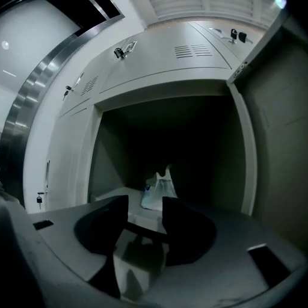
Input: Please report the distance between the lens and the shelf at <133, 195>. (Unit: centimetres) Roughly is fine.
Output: Maybe 26 cm.
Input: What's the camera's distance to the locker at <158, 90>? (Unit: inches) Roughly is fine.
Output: Looks like 5 in.
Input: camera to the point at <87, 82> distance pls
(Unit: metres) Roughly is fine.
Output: The camera is 0.22 m from the point at <87, 82>.
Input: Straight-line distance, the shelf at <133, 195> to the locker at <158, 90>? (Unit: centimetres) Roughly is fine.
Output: My estimate is 27 cm.
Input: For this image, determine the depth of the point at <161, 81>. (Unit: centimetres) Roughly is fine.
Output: 12 cm from the camera.
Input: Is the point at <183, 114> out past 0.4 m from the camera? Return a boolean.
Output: False
